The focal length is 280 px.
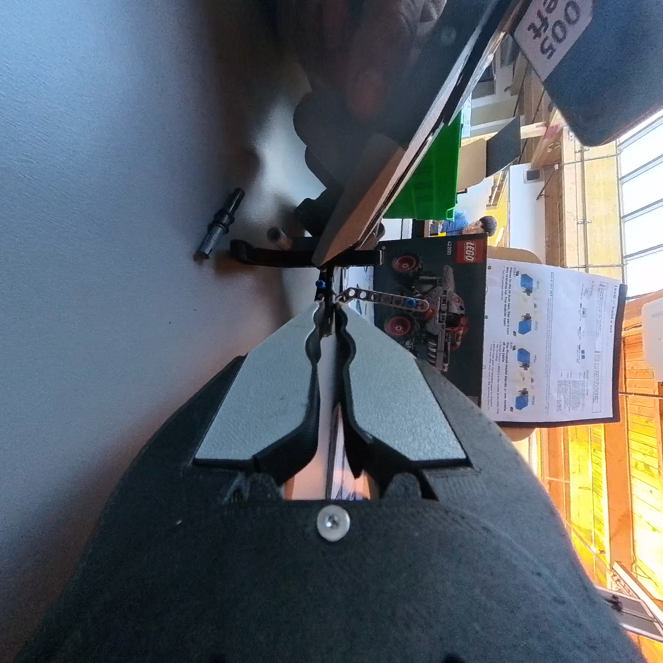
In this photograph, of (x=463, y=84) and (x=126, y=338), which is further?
(x=463, y=84)

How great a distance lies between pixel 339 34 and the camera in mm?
125

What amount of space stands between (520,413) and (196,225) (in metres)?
0.571

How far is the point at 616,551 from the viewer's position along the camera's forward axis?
3.984 meters

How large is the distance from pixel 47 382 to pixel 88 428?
0.70 inches

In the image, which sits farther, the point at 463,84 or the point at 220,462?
the point at 463,84

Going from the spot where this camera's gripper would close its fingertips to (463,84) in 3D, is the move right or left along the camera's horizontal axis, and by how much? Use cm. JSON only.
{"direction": "right", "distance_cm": 6.4}

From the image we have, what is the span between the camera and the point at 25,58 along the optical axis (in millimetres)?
67

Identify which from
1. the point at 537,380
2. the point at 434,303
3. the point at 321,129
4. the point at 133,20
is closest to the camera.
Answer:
the point at 133,20

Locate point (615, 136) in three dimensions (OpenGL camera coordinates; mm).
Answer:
(141, 97, -139)

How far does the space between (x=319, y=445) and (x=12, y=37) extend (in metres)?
0.251

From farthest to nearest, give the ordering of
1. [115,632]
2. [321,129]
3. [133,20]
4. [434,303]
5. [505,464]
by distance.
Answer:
1. [434,303]
2. [321,129]
3. [133,20]
4. [505,464]
5. [115,632]

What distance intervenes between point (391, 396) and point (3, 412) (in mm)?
96

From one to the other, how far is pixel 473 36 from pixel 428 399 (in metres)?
0.134

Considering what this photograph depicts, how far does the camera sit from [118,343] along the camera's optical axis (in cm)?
8.8

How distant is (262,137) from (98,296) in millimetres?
122

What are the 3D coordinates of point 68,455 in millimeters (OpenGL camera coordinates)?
(-73, -35, -77)

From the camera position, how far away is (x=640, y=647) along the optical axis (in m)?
3.147

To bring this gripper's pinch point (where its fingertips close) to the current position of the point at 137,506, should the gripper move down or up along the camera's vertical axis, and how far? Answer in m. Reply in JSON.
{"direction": "down", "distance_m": 0.049}

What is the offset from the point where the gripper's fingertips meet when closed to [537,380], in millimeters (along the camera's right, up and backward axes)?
(368, -101, -343)

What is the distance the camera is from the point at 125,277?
90 mm

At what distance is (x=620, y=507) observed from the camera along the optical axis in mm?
4013

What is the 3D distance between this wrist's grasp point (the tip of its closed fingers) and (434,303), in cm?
24.6

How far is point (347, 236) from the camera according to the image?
140 millimetres

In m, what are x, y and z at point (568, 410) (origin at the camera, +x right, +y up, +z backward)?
(0.442, -0.148, -0.518)

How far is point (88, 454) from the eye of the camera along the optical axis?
82mm

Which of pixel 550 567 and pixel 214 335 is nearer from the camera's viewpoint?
pixel 550 567
